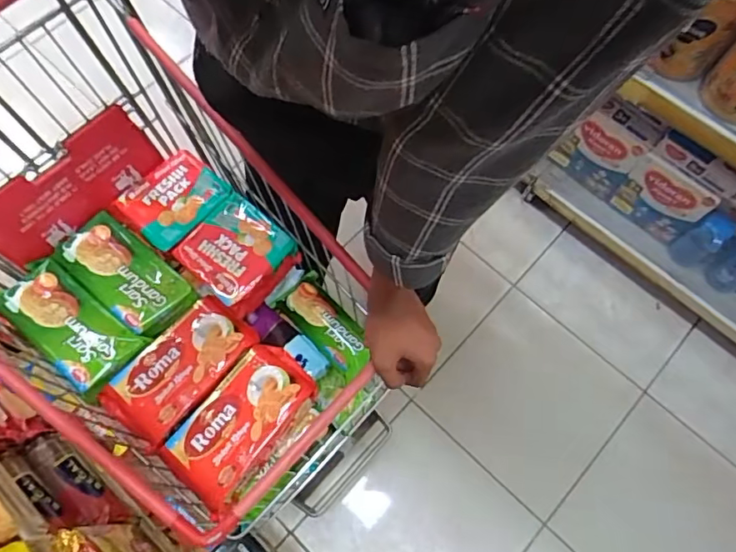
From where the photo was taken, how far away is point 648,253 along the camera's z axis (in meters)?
1.37

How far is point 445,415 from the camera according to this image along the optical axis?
1389mm

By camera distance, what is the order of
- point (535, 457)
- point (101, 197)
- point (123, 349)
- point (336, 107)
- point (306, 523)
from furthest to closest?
point (535, 457)
point (306, 523)
point (101, 197)
point (123, 349)
point (336, 107)

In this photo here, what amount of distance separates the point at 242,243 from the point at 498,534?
94.3 centimetres

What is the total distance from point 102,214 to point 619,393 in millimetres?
1288

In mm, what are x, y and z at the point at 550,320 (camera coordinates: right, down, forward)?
(504, 123, 1502)

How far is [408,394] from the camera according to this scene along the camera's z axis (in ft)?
4.47

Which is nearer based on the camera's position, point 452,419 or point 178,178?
point 178,178

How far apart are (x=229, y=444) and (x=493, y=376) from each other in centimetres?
92.1

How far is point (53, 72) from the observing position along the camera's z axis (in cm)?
70.3

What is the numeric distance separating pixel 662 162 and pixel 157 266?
101.9 centimetres

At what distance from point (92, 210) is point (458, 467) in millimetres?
994

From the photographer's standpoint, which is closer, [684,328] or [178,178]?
[178,178]

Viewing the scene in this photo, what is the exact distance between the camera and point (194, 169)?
0.84 metres

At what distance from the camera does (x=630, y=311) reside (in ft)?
4.73

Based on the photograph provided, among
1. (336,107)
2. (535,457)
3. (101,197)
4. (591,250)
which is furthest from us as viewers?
(591,250)

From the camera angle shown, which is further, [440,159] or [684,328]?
[684,328]

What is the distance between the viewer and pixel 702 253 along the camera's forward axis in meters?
1.29

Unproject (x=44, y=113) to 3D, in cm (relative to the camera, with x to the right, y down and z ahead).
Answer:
(-42.2, -21.1, 72.0)

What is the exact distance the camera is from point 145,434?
699 millimetres

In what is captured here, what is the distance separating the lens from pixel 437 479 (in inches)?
51.60

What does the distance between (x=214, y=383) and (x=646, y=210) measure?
1.08m

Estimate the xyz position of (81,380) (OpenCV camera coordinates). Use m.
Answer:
(-0.367, 0.134, 0.707)
